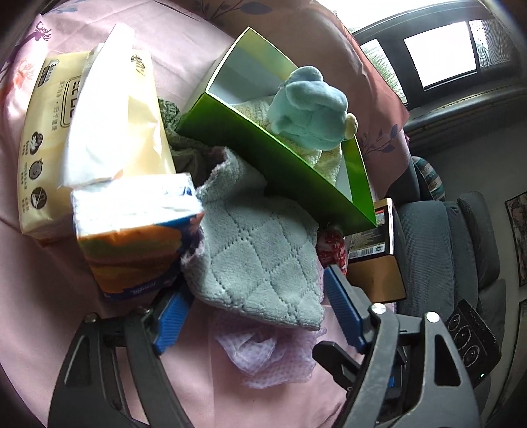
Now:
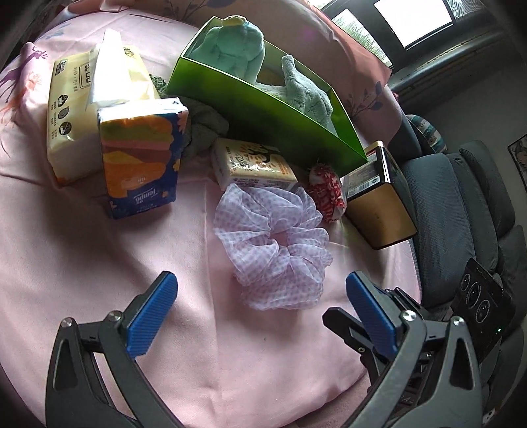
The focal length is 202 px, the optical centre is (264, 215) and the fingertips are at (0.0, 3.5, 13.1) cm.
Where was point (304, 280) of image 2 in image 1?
[300, 362]
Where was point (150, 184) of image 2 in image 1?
[149, 281]
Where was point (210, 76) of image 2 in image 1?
[233, 121]
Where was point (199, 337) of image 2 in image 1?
[199, 408]
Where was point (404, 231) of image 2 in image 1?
[394, 294]
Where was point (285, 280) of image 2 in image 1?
[281, 362]
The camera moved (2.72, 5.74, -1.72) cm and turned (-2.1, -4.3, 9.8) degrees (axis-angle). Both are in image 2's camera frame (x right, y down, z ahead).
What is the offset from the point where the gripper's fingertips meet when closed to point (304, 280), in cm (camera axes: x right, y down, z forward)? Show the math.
Same point in image 1: (300, 362)
Lens distortion: too large to triangulate
Estimated depth ~ 14.2 cm
Right of the camera ~ 3.0 cm
Down from the camera ~ 4.8 cm
From the fingertips = (right, down, depth) - fingertips = (3.0, 4.8, 14.2) - (0.0, 3.5, 13.1) = (3.0, 1.3, 1.1) cm
Would closing now pinch that exact spot? maybe
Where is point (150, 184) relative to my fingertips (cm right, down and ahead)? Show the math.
Same point in image 1: (149, 281)
Lens distortion: too large to triangulate
Estimated depth ~ 11.1 cm
Right of the camera ~ -7.1 cm
Down from the camera ~ -1.9 cm
From the fingertips = (right, down, depth) - fingertips = (-7.1, -1.9, 11.1) - (0.0, 3.5, 13.1) = (-7.1, -5.4, -2.0) cm
Would closing now pinch that exact spot? no
